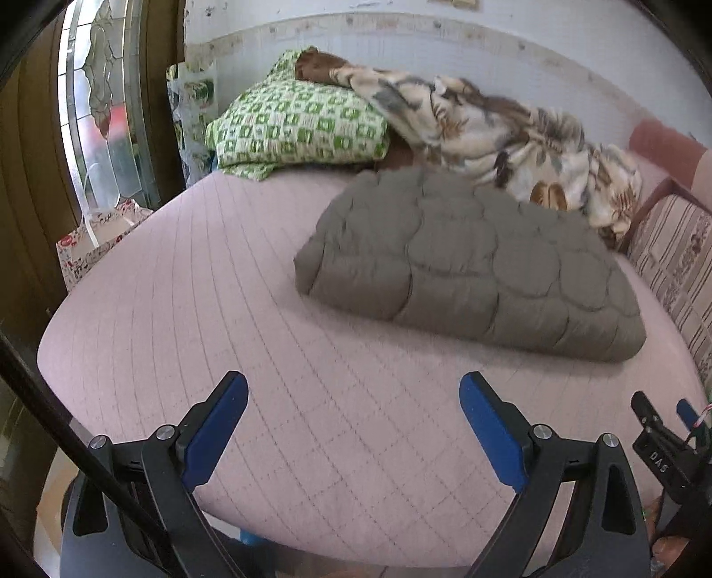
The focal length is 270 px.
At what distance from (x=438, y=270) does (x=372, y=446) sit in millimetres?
184

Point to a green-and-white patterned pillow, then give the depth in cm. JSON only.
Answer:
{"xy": [298, 125], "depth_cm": 56.4}

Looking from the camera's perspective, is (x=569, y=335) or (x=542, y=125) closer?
(x=569, y=335)

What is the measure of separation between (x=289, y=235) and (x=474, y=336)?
1.124 ft

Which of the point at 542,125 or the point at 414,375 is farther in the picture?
the point at 542,125

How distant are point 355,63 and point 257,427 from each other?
1011 millimetres

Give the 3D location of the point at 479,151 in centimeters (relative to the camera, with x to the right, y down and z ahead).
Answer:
(31.4, -37.0, 57.0)

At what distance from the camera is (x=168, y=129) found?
74.5 centimetres

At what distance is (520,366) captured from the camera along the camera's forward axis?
11.31 inches

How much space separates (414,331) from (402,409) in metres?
0.104

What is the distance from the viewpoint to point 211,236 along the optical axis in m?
0.461

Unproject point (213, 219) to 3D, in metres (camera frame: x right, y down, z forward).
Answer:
(-0.299, -0.167, 0.511)

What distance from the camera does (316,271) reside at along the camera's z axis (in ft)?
0.991

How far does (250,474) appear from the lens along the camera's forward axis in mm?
190

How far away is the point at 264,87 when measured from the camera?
24.21 inches

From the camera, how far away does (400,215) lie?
0.322m

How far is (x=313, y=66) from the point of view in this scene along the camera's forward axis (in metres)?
0.574

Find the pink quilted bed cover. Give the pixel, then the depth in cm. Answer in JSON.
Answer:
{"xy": [178, 289], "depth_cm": 34.7}

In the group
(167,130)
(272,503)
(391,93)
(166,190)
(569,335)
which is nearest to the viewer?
(272,503)
